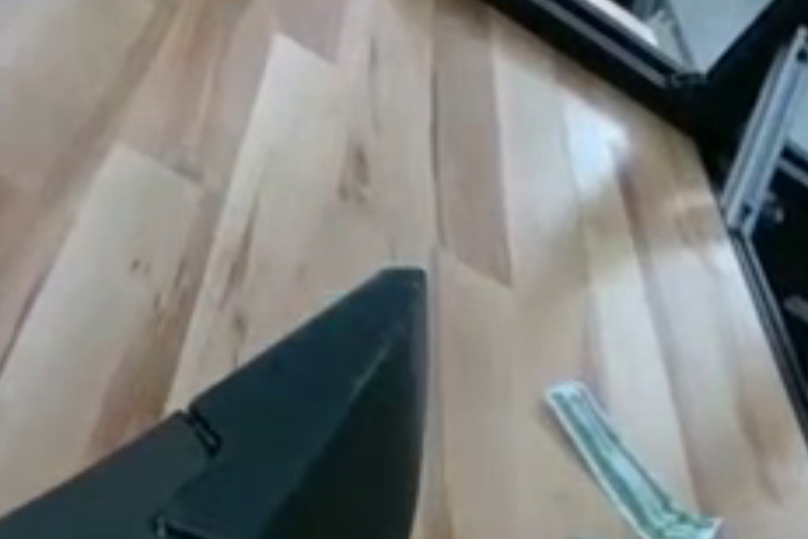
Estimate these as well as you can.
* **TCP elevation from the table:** 0.189 m
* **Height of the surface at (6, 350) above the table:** 0.000 m
